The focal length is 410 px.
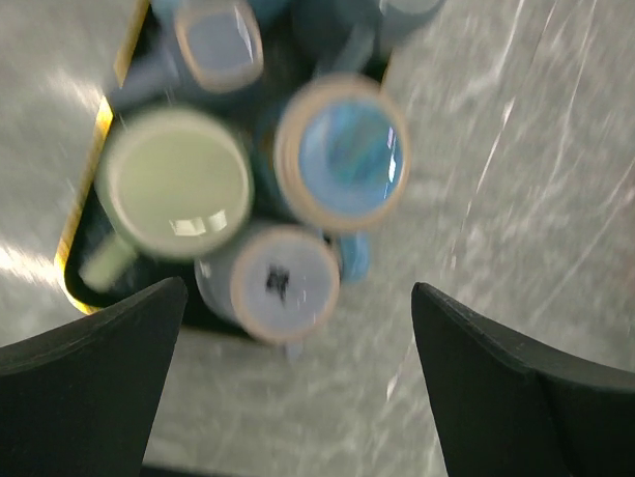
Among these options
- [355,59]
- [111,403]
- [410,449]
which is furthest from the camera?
[410,449]

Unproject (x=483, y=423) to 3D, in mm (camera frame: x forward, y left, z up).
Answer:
(86, -35, -40)

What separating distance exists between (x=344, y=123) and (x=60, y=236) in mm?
208

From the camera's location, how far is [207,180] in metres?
0.217

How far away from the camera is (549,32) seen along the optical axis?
1.373 feet

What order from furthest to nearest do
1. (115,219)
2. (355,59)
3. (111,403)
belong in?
(355,59), (115,219), (111,403)

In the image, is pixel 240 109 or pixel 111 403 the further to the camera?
pixel 240 109

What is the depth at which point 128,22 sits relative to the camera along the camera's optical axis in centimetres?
27.1

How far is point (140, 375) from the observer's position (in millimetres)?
111

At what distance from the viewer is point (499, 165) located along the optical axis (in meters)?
0.417

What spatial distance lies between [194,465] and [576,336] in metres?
0.465

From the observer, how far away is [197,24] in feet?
0.679

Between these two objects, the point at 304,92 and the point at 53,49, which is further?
the point at 53,49

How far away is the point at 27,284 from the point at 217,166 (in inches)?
6.61

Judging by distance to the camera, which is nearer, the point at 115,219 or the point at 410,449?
the point at 115,219

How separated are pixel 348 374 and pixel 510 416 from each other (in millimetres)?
322

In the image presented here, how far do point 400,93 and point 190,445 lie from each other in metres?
0.350

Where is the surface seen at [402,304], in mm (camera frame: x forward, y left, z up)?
(394, -82, -64)

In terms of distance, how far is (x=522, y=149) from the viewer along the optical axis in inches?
16.81

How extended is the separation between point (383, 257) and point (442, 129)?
0.134 metres

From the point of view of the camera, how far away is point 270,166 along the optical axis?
8.53 inches

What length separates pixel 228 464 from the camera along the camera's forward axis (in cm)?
34.7

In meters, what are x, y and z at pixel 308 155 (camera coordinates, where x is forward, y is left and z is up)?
(0.209, 0.005, 0.043)
